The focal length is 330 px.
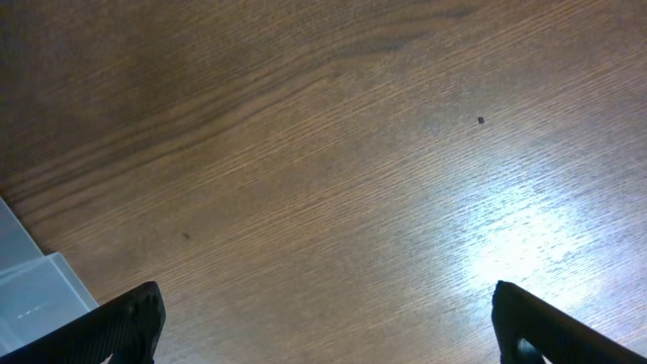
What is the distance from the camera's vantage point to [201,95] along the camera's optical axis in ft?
0.718

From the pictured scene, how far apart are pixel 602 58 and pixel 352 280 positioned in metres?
0.234

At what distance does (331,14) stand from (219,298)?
21.5 centimetres

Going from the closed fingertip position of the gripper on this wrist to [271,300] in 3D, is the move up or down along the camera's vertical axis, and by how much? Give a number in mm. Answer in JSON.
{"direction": "down", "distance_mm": 55}

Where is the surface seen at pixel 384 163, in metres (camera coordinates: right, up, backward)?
(0.045, 0.012, -0.231)

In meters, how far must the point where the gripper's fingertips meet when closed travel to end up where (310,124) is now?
0.149

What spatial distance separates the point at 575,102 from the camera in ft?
0.749

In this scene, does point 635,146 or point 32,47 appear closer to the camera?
point 32,47

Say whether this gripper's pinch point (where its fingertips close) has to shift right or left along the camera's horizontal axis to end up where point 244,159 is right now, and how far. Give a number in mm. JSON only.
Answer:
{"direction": "left", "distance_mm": 53}

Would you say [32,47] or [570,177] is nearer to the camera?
[32,47]

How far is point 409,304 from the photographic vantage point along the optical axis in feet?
0.819

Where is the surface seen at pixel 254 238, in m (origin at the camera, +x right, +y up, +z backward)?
(-0.048, -0.041, -0.236)

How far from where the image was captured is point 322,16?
214 millimetres

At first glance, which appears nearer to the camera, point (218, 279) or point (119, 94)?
point (119, 94)

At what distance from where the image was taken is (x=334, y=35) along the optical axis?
0.216 metres

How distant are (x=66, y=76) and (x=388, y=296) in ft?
0.891

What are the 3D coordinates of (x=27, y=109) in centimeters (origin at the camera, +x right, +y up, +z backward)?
(-19.5, 4.7, -21.7)

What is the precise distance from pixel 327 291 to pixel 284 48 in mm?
175

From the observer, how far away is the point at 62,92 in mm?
216

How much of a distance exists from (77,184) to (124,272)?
70 millimetres

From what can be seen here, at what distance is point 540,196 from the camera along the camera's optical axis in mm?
239

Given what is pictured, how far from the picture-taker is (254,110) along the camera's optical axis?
22.2 cm

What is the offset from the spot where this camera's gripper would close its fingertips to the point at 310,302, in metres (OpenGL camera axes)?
(-0.007, -0.057, -0.152)

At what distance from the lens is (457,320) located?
253mm

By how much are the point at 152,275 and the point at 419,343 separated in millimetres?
209
